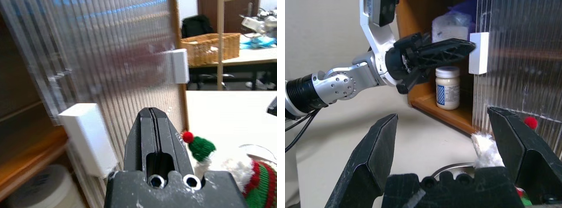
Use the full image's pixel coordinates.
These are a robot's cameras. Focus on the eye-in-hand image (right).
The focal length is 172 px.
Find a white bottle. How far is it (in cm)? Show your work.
Pixel: (447, 88)
Endpoints: (436, 88), (459, 88)
Apparent size = 459 − 436 = 23 px
Physical size ≈ 5.0 cm
Depth = focal length × physical size ÷ apparent size = 172 × 5.0 ÷ 23 = 37.4 cm
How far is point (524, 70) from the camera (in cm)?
21.0
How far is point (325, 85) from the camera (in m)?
0.258
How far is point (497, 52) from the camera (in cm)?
23.0
